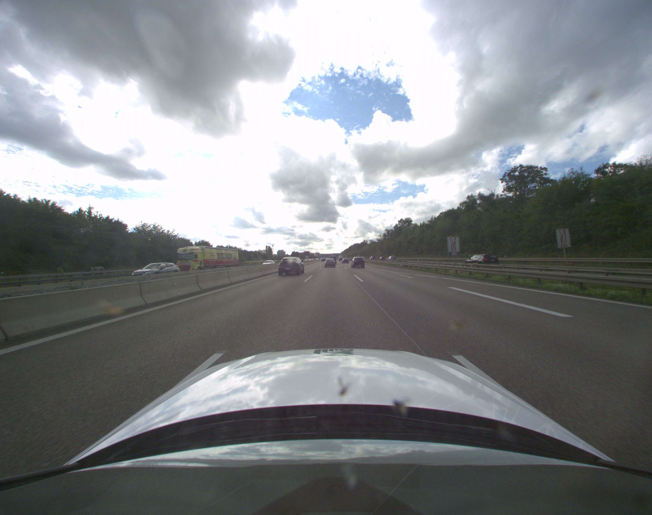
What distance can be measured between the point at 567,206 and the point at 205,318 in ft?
141

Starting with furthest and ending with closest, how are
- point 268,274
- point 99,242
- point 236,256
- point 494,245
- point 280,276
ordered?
point 99,242
point 236,256
point 494,245
point 268,274
point 280,276

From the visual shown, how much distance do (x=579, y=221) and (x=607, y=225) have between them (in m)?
2.94

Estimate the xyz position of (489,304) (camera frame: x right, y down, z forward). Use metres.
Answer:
(4.96, 1.48, 7.61)

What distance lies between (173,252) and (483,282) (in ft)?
280

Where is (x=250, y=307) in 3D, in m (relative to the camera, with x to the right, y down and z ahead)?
(-2.50, 1.59, 7.65)

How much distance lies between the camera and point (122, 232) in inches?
2290

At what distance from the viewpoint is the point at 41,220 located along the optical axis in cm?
4102

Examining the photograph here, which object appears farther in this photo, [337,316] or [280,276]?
[280,276]

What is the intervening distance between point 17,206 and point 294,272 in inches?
2019

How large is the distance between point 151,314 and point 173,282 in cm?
368

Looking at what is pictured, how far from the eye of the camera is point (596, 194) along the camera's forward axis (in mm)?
28500

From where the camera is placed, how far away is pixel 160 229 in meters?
69.6

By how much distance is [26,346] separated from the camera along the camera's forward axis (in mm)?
4373

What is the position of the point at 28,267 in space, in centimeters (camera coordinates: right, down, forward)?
(-4735, 178, 3823)

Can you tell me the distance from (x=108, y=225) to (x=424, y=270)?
224 ft

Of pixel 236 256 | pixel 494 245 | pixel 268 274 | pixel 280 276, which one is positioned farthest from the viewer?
pixel 236 256

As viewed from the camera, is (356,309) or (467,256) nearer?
(356,309)

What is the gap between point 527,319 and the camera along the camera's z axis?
572cm

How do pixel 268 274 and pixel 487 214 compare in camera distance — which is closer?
pixel 268 274

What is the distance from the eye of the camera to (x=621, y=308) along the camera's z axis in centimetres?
684

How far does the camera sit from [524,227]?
34.8m

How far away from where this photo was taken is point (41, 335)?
200 inches
